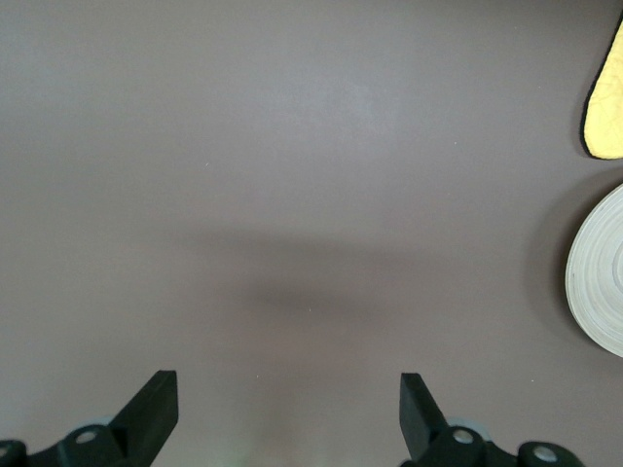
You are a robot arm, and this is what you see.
Looking at this photo, what's the depth of the point at (84,55)?
approx. 54.7 centimetres
Range to the point at (509,440)?
approx. 64.2 centimetres
The point at (507,295) — depth?
approx. 59.3 centimetres
Where along the depth axis is the point at (381,175), counting from the camera?
approx. 56.3 centimetres
Not the pixel distance, the real one: how far is the point at (381,175) from the point at (239,211)?
approx. 22.1 centimetres
